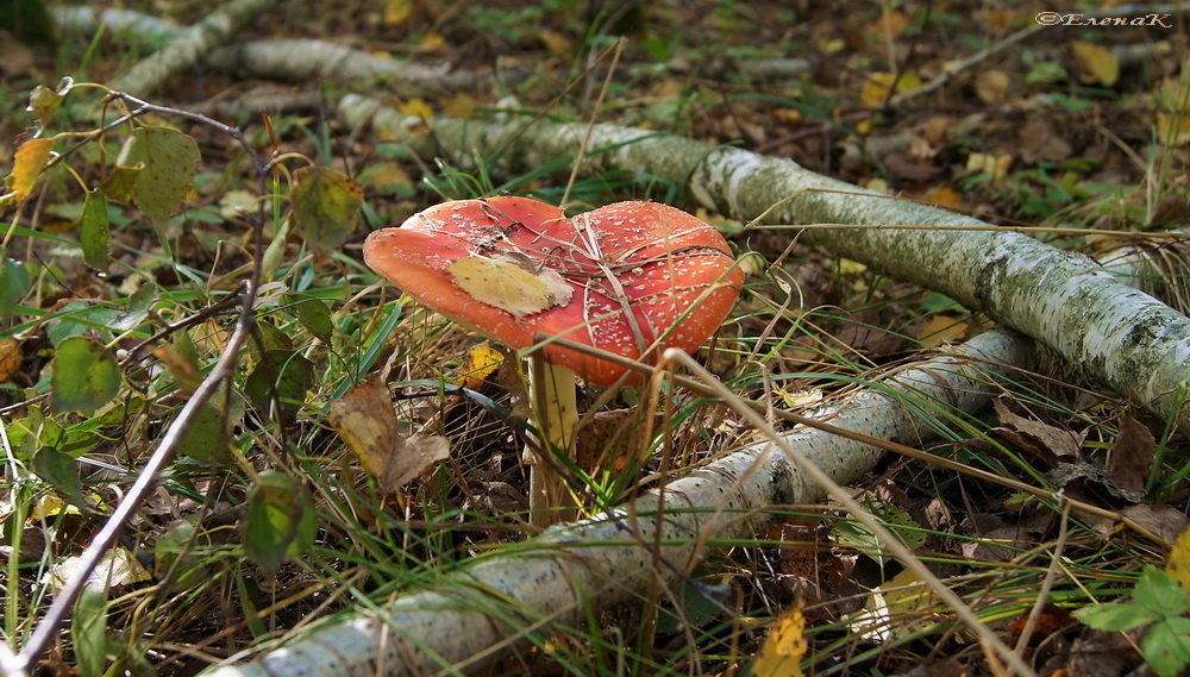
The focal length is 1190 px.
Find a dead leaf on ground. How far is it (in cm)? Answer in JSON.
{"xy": [383, 437], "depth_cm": 44.3}
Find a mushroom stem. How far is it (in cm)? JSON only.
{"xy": [551, 440], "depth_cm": 48.0}
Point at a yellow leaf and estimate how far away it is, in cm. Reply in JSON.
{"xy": [511, 284], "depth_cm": 42.9}
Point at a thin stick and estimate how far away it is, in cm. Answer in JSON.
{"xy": [872, 443], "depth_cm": 44.3}
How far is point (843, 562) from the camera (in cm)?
49.6
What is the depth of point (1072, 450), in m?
0.513
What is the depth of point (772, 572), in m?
0.484
